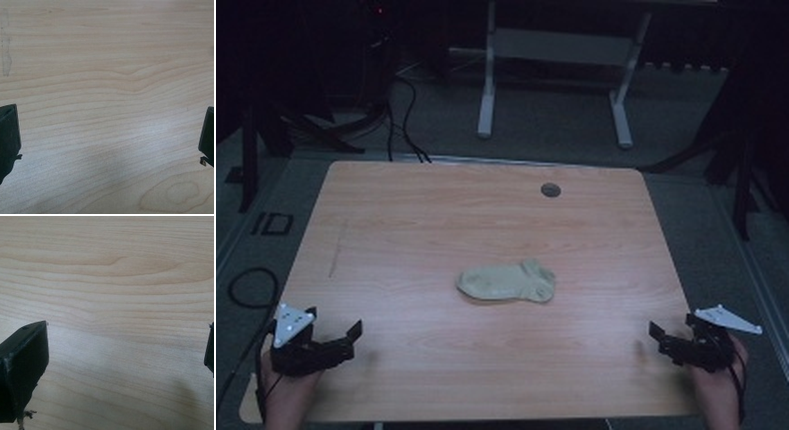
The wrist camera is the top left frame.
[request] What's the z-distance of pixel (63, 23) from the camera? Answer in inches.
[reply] 10.4 in
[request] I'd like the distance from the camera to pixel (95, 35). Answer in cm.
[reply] 25.6 cm
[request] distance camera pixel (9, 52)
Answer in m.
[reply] 0.205 m
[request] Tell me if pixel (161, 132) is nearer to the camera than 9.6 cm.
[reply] no
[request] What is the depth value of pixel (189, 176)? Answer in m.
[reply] 0.140 m
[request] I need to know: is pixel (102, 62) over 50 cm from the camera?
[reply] no
